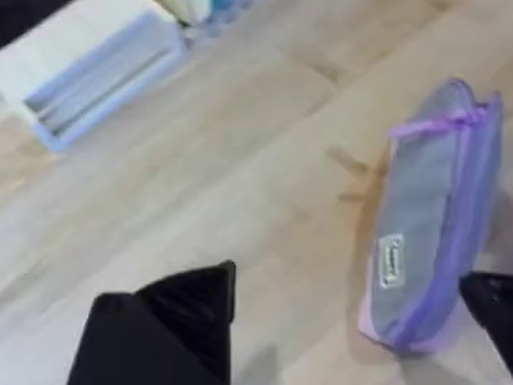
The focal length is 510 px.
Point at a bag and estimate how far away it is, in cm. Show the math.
Pixel: (433, 221)
Endpoints: (409, 350), (459, 81)
Apparent span = sqrt((459 - 409)^2 + (350 - 81)^2) = 274 px
True span ≈ 21.3 cm
Distance from the camera = focal length * true span / apparent span = 510 * 21.3 / 274 = 39.6 cm
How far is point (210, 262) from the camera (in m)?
0.457
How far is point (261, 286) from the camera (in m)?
0.444
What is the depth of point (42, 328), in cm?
45.5
